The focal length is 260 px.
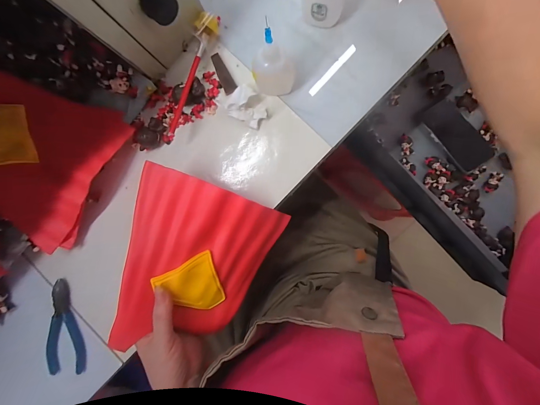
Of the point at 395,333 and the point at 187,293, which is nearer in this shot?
the point at 395,333

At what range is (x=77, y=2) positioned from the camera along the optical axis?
0.20 m

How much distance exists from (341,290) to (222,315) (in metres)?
0.16

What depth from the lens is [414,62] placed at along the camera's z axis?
0.30 m

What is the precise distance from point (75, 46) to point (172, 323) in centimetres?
33.4

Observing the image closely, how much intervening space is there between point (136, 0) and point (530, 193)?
385mm

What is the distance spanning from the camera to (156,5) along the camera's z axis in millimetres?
242

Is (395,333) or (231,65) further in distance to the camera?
(231,65)

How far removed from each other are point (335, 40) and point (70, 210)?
1.234ft

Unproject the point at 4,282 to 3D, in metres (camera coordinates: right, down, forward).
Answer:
(-0.359, 0.108, 0.350)

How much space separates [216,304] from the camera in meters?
0.32

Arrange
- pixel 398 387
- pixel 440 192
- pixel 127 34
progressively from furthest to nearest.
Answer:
pixel 440 192
pixel 127 34
pixel 398 387

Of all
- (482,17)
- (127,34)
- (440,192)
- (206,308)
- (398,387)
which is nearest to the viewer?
(398,387)

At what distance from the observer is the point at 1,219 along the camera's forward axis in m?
0.33

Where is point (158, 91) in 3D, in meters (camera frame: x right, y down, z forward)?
(-0.141, -0.141, 0.329)

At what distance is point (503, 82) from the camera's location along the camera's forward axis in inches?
8.42

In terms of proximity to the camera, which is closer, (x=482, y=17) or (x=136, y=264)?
(x=482, y=17)

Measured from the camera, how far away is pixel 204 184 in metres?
0.28

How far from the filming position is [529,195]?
0.21 meters

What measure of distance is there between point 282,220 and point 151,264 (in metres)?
0.17

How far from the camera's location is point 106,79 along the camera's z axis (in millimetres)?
309

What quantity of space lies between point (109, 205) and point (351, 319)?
324 mm

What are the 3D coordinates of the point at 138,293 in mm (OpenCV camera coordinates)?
(-143, 99, 281)
